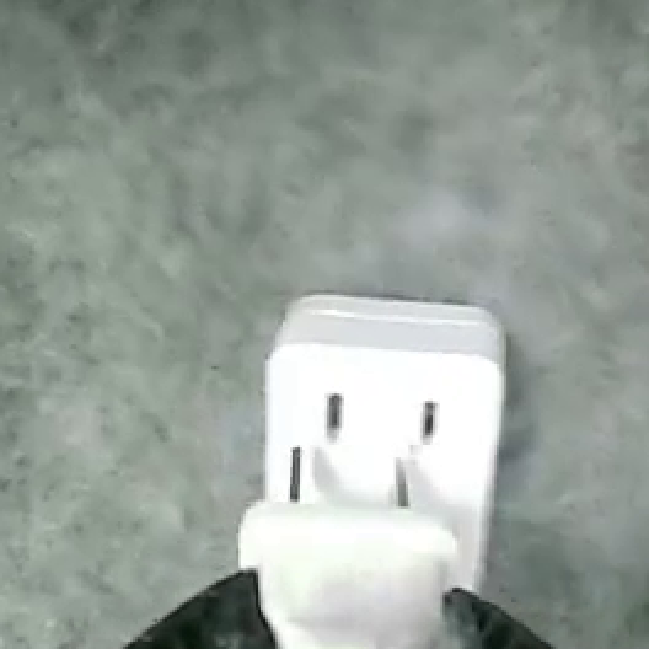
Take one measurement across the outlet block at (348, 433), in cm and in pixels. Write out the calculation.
Physical size ≈ 2.9 cm
Opposite edges: (267, 424), (496, 450)
Apparent size = sqrt((496 - 267)^2 + (450 - 424)^2) = 230 px
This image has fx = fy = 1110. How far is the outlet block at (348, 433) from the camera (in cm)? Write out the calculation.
Depth = focal length * physical size / apparent size = 1110 * 2.9 / 230 = 14.0 cm
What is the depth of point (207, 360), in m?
0.166
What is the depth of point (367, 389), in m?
0.138
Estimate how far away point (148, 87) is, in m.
0.148
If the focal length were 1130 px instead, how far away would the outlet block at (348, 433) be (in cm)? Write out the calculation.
Depth = focal length * physical size / apparent size = 1130 * 2.9 / 230 = 14.2 cm
